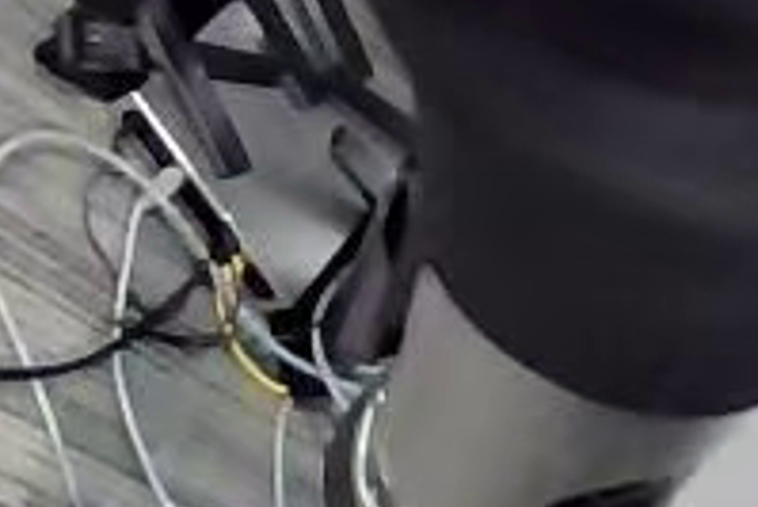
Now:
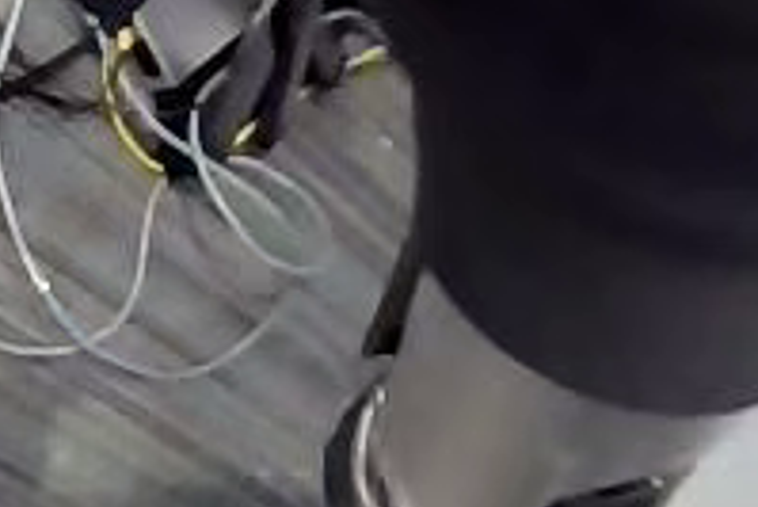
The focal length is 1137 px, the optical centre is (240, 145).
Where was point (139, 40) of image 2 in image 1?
[248, 265]
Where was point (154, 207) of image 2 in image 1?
[283, 431]
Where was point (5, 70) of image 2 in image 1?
[124, 316]
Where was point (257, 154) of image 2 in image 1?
[375, 359]
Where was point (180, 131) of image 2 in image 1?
[304, 352]
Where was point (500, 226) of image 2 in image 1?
on the gripper
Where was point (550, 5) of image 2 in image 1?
on the gripper
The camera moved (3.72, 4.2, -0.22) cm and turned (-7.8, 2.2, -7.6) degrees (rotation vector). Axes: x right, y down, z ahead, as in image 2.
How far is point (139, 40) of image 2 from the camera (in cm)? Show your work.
In image 1: (248, 265)
Lens distortion: small
Corrected for the turn = (248, 265) rotated by (7.8, -2.2, 7.6) degrees = (199, 107)
Parallax in y = 107 - 40 = 67 px
Pixels from centre = 107 - 145 = -38 px
Depth = (focal length * move down - pixels from centre * move ahead) / parallax = (1137 * 4.2 - (-38) * (-0.22)) / 67 = (4775.4 - 8.36) / 67 = 4767.04 / 67 = 71.1 cm
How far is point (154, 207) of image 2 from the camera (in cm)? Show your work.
In image 1: (283, 431)
Lens distortion: small
Corrected for the turn = (283, 431) rotated by (7.8, -2.2, 7.6) degrees = (212, 272)
Parallax in y = 272 - 207 = 65 px
Pixels from centre = 272 - 145 = 127 px
Depth = (focal length * move down - pixels from centre * move ahead) / parallax = (1137 * 4.2 - 127 * (-0.22)) / 65 = (4775.4 - (-27.94)) / 65 = 4803.34 / 65 = 73.9 cm
